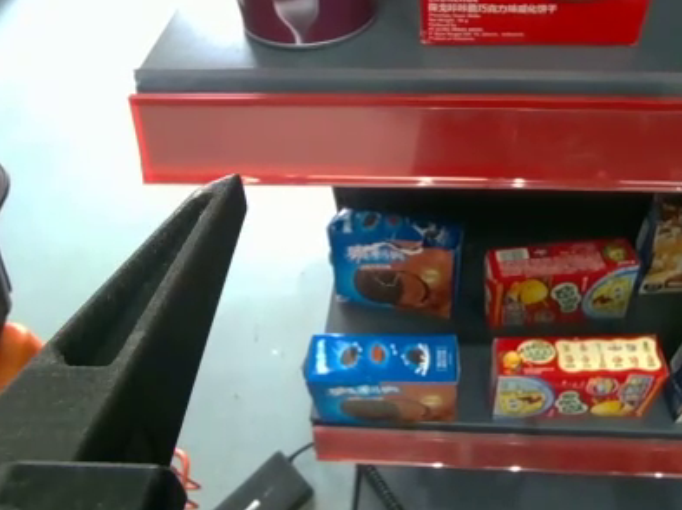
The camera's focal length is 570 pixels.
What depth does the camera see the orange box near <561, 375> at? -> 49.8 cm.
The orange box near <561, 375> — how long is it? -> 15.1 cm.
